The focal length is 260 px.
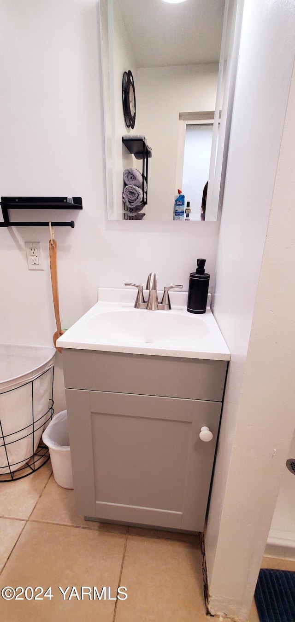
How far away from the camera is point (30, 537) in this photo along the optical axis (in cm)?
100

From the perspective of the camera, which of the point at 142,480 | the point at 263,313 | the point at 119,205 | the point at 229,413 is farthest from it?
the point at 119,205

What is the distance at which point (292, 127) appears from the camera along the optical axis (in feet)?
1.40

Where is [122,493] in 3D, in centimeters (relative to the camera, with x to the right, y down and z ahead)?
(-9, 64, 93)

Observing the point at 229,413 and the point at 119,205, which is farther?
the point at 119,205

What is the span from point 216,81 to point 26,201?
0.84 meters

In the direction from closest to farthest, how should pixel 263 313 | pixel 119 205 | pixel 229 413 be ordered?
pixel 263 313, pixel 229 413, pixel 119 205

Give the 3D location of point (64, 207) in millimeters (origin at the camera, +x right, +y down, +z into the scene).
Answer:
(-329, -411, 1048)

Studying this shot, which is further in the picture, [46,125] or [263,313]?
[46,125]

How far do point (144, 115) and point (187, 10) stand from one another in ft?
1.09

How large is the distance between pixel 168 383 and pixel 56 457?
2.31ft

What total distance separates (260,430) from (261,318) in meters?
0.28

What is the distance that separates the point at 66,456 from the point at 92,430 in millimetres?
368

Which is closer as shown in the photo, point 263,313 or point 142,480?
point 263,313

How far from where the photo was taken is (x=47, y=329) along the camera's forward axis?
4.21ft

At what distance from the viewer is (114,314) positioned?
106 centimetres

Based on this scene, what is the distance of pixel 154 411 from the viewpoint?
0.81 m

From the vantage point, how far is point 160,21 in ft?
2.99

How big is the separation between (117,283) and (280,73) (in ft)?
2.81

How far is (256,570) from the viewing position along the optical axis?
2.43 feet

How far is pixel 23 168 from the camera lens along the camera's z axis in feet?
3.51

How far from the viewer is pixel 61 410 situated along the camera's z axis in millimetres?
1398

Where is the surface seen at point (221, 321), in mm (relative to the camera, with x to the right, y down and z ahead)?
(249, 35, 883)
